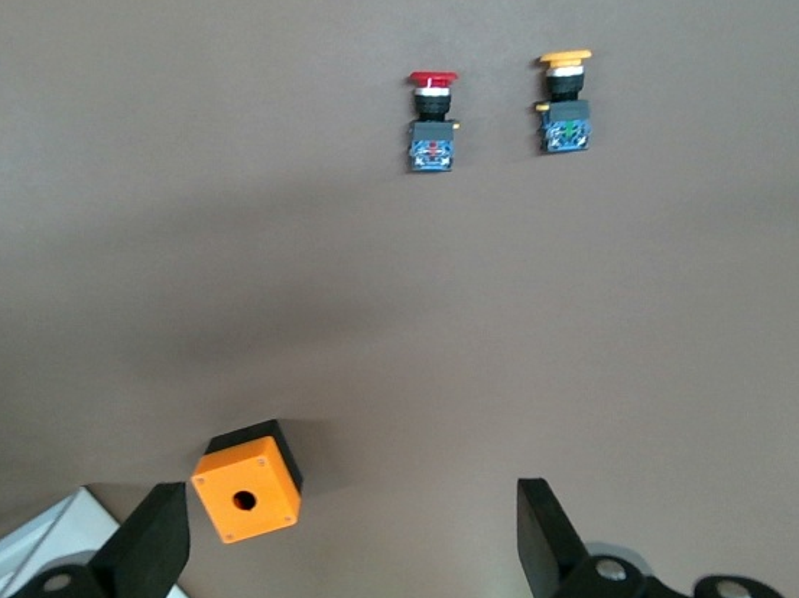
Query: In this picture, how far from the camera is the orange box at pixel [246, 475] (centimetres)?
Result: The orange box at pixel [246, 475] lies at roughly 49.2 centimetres from the camera.
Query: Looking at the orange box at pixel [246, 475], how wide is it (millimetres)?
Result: The span of the orange box at pixel [246, 475] from edge to edge is 91 millimetres.
